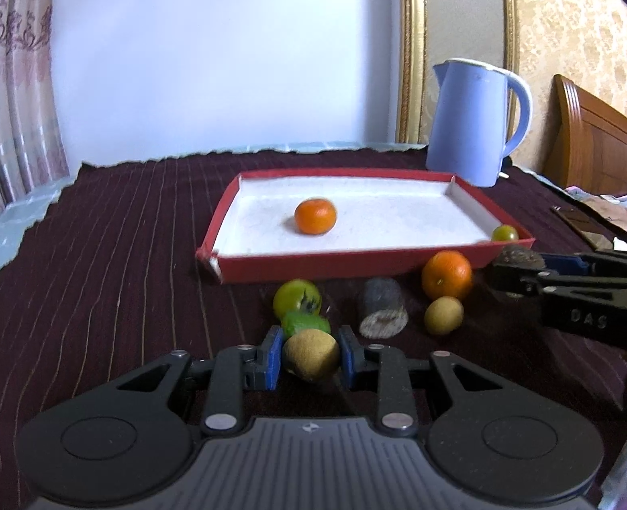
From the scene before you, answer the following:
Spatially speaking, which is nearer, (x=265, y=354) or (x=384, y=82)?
(x=265, y=354)

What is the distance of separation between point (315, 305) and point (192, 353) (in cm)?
9.1

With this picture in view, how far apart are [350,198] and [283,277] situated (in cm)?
18.9

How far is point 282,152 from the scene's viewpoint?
58.9 cm

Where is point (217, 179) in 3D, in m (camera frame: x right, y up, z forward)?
(-0.157, 0.123, 0.464)

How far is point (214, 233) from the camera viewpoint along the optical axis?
264 millimetres

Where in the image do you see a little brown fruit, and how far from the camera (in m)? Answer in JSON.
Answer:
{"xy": [310, 354], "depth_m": 0.127}

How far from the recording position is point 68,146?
81.4cm

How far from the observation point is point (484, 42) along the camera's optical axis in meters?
0.631

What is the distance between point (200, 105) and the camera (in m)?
0.822

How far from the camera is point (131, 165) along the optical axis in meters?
0.576

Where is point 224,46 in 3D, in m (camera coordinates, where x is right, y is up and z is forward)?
(-0.267, 0.634, 0.725)

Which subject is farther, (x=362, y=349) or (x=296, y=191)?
(x=296, y=191)

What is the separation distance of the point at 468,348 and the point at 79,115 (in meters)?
1.268

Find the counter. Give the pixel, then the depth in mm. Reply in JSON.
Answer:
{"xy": [112, 254], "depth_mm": 281}

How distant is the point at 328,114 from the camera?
869mm

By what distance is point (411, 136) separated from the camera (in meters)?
0.803

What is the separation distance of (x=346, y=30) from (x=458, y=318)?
890 millimetres

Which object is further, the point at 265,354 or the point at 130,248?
the point at 130,248
